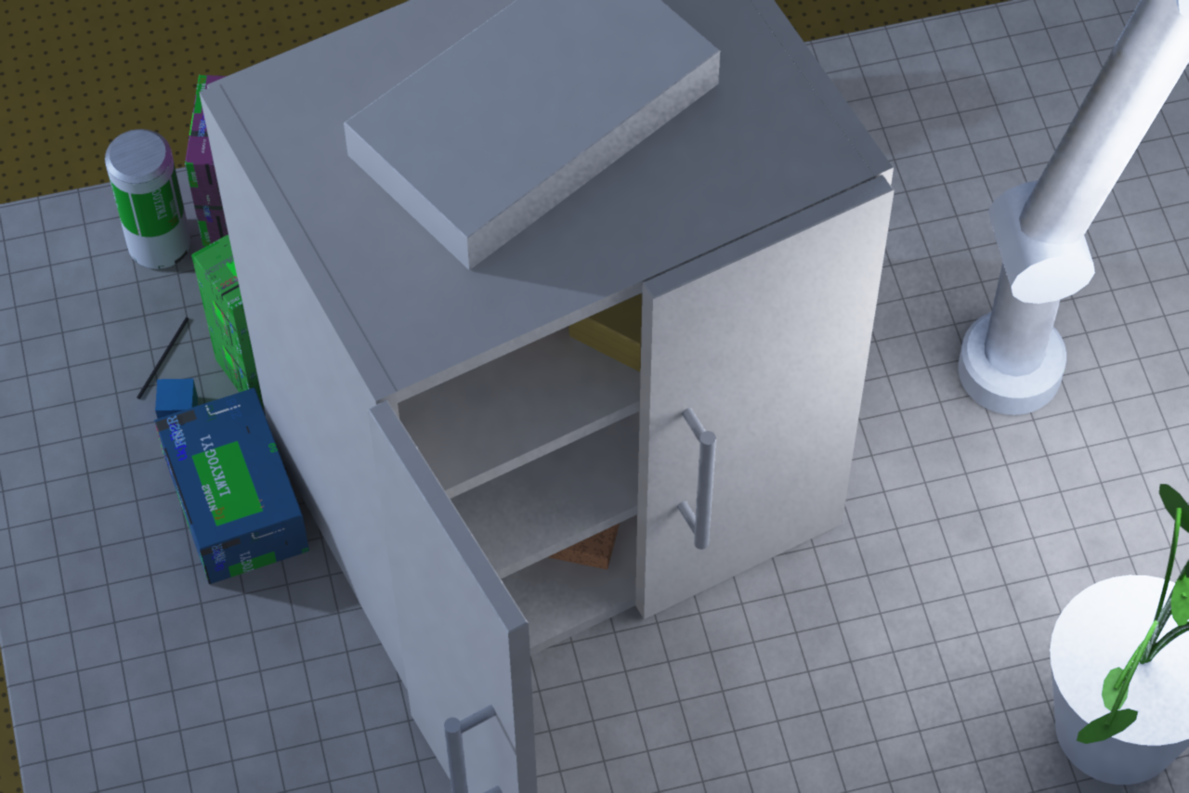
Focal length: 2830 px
3D dist the can at pixel 149,198 to the box at pixel 232,486	0.25 m.
less depth (point 414,370 vs point 1005,27)	Point 414,370.
camera-to-box at pixel 232,486 distance	2.19 m.
the can at pixel 149,198 depth (from camera)	2.27 m.
lens-to-point 121,185 distance	2.26 m.
point 1144,152–point 262,333 distance	0.81 m.
